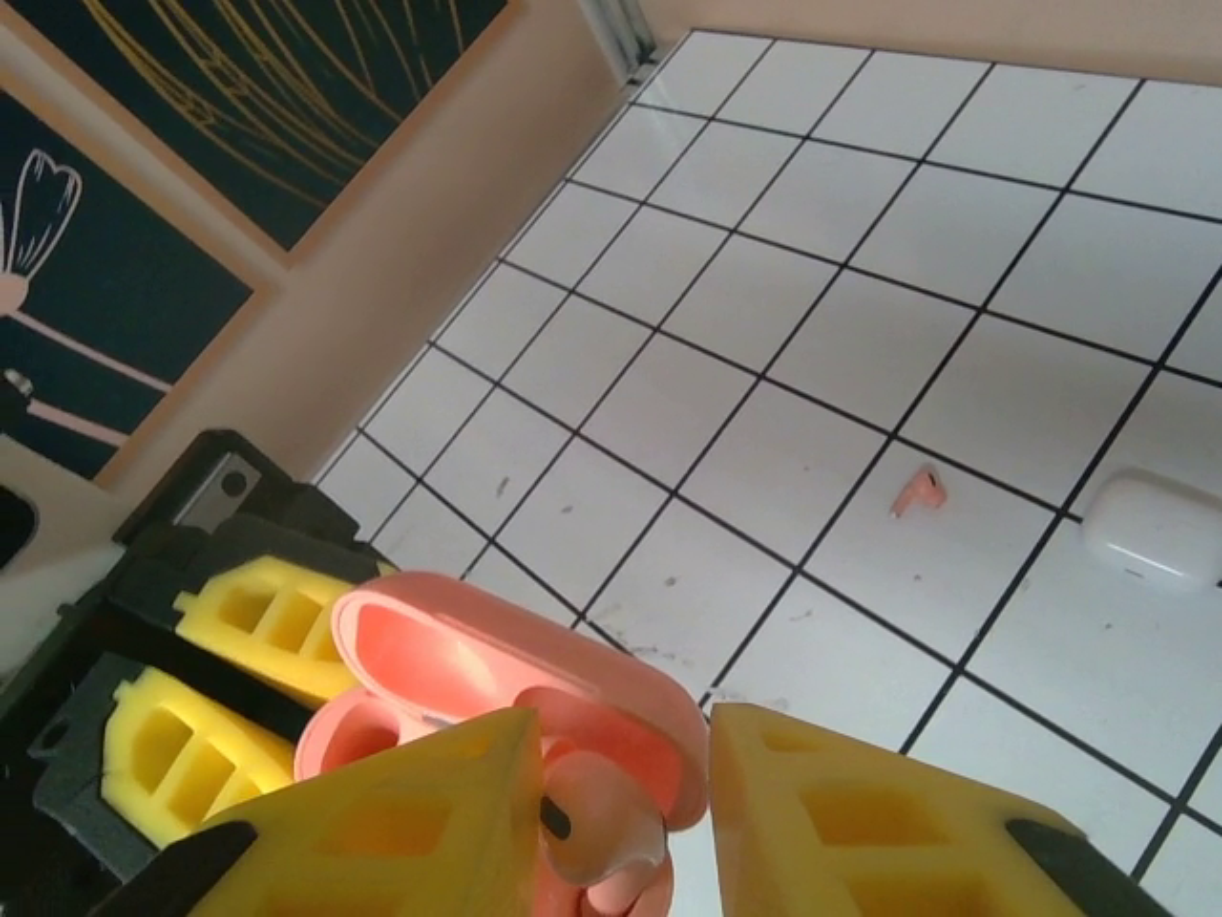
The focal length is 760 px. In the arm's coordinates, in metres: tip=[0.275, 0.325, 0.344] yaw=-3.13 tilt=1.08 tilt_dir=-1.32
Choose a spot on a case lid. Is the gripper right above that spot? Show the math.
Case lid: at (480, 660)
Spot straight below the gripper: (639, 751)
Gap right in the picture ≈ -0.021 m
Gap up in the picture ≈ 0.013 m
Picture right, in the arm's axes = (cos(yaw), sin(yaw)) = (cos(-3.13), sin(-3.13)) = (-1.000, -0.012)
Picture up, in the arm's axes = (-sin(yaw), cos(yaw)) = (0.012, -1.000)
Move = gap right × picture right + gap up × picture up = -0.021 × (-1.000, -0.012) + 0.013 × (0.012, -1.000) = (0.021, -0.013) m
Target = tip + move = (0.275, 0.325) + (0.021, -0.013) = (0.296, 0.312) m
Length of the move = √(0.021² + (-0.013)²) = 0.025 m
Lined up (within 0.02 m)? 0.025 ≥ 0.02, so no
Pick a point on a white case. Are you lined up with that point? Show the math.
White case: at (1150, 530)
Spot straight below the gripper: (639, 751)
Gap right in the picture ≈ 0.140 m
Gap up in the picture ≈ 0.145 m
Picture right, in the arm's axes = (cos(yaw), sin(yaw)) = (cos(-3.13), sin(-3.13)) = (-1.000, -0.012)
Picture up, in the arm's axes = (-sin(yaw), cos(yaw)) = (0.012, -1.000)
Move = gap right × picture right + gap up × picture up = 0.140 × (-1.000, -0.012) + 0.145 × (0.012, -1.000) = (-0.138, -0.147) m
Target = tip + move = (0.275, 0.325) + (-0.138, -0.147) = (0.137, 0.178) m
Length of the move = √((-0.138)² + (-0.147)²) = 0.202 m
Lined up (within 0.02 m)? 0.202 ≥ 0.02, so no
